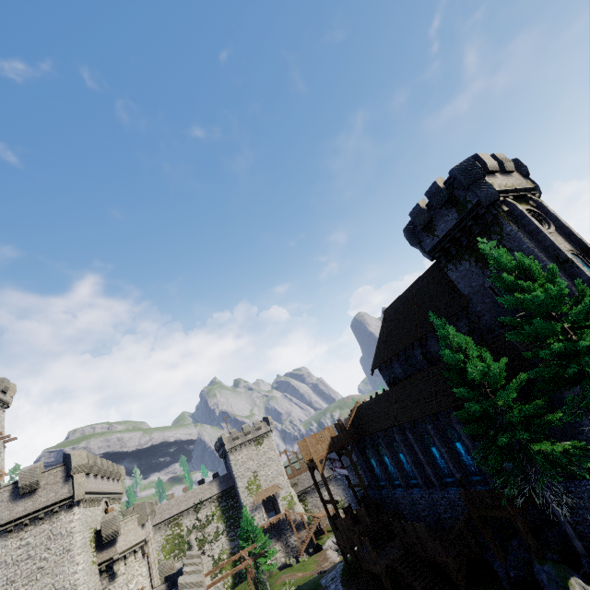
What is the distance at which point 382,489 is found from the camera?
34.1m

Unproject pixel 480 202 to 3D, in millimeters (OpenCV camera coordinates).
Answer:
(13056, -6512, 20734)

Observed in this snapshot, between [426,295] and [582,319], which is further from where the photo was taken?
[426,295]

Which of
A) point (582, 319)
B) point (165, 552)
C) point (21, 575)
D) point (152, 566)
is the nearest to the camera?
point (582, 319)

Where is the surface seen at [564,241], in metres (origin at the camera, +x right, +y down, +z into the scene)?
(18.70, -3.74, 20.45)

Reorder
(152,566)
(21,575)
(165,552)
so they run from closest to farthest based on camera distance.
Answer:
1. (21,575)
2. (152,566)
3. (165,552)

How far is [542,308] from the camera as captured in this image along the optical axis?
13.8m

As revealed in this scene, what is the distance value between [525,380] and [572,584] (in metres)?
9.24

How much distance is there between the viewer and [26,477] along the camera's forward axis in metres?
25.2

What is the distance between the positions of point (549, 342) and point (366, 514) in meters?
26.3

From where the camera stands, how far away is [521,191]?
2192 centimetres

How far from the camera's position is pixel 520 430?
49.1 ft

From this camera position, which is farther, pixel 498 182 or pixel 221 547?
pixel 221 547

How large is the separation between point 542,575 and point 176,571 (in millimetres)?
28841

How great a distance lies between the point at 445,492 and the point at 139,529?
1198 inches

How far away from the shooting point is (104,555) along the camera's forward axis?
2767 cm

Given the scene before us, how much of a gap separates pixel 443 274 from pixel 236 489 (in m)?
56.0

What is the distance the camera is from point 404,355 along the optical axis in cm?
3089

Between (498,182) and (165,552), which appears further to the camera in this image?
(165,552)

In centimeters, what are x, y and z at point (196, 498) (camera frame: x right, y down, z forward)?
(-1866, 3863, 5606)

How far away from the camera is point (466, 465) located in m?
23.3

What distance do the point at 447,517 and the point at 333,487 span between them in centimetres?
4294

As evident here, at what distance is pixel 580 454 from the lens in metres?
14.3
